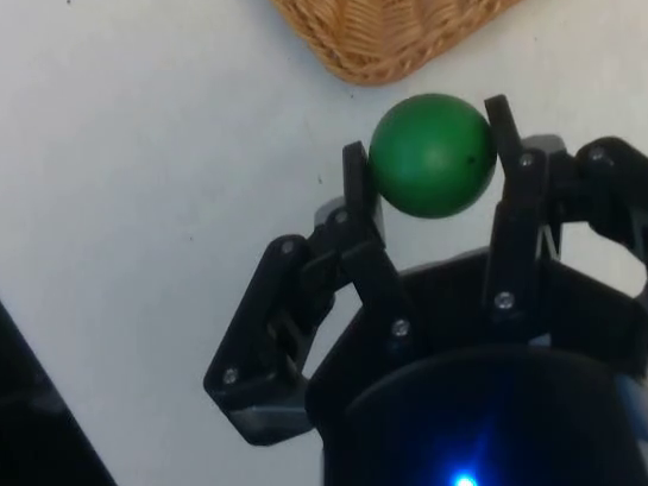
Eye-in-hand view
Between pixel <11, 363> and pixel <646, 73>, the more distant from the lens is pixel <11, 363>.
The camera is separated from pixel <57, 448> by 71.8cm.
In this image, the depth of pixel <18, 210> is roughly 56.7cm.
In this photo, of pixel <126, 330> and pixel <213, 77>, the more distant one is pixel <126, 330>.
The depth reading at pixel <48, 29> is 48.9cm.
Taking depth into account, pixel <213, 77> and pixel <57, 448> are 42.9cm apart.
